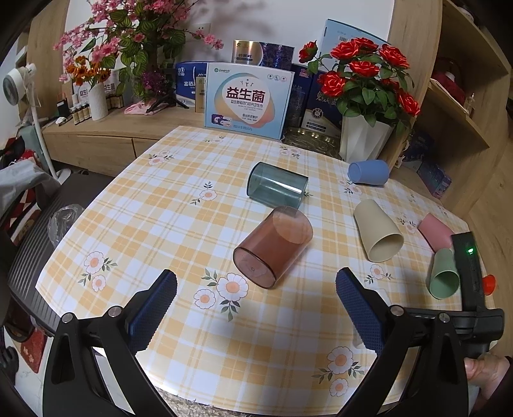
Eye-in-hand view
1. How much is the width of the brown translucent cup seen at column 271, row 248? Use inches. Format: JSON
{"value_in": 2.5}
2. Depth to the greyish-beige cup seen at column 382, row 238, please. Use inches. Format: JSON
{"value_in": 10.1}
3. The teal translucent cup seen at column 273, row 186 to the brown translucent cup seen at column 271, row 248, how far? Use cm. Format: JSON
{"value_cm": 12.6}
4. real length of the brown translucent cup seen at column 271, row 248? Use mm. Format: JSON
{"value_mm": 109}
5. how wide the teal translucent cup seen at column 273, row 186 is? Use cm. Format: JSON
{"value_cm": 9.5}
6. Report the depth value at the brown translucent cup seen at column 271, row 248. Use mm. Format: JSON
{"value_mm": 219}
